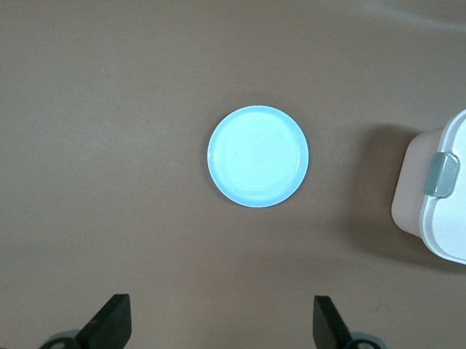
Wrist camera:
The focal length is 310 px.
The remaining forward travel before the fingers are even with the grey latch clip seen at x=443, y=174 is 11in.
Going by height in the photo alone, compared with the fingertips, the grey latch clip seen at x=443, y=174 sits higher.
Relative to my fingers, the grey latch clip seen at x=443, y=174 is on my right.
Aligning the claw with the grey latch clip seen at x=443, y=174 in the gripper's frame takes 12in right and 3in up.
